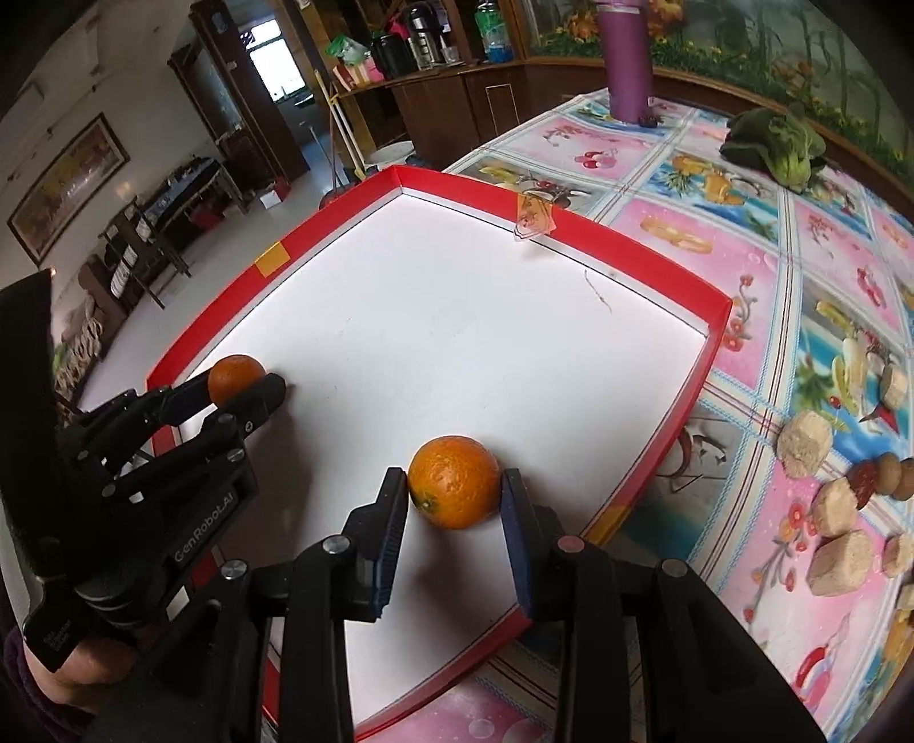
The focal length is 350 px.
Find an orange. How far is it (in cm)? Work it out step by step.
Position in the image: (452, 475)
Edges: (453, 435), (453, 528)
Apparent span = 528 − 435 = 93 px
True span ≈ 3.1 cm
Distance from the camera = focal length × true span / apparent span = 350 × 3.1 / 93 = 11.7 cm
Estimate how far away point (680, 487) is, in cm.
11.3
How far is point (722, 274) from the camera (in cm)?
15.8
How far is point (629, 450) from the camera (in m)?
0.123
